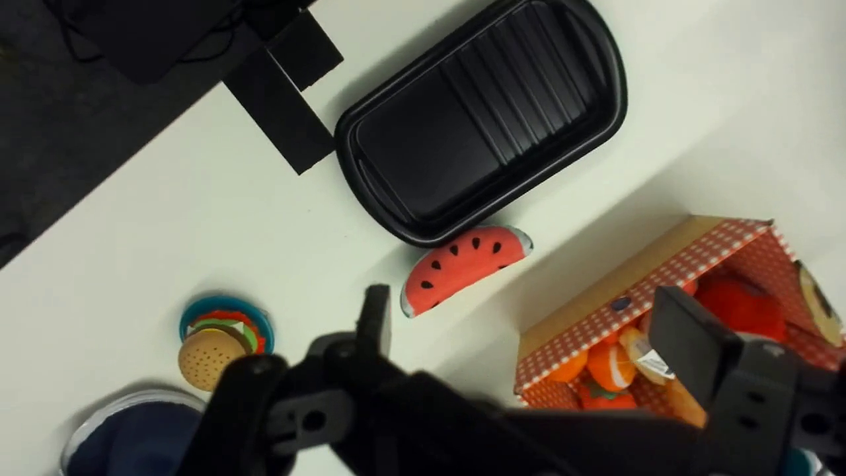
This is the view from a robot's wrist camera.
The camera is 46.1 cm above the table.
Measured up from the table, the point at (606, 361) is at 5.6 cm.
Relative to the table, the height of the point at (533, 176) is 2.6 cm.
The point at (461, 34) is 2.4 cm above the table.
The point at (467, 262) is 5.2 cm above the table.
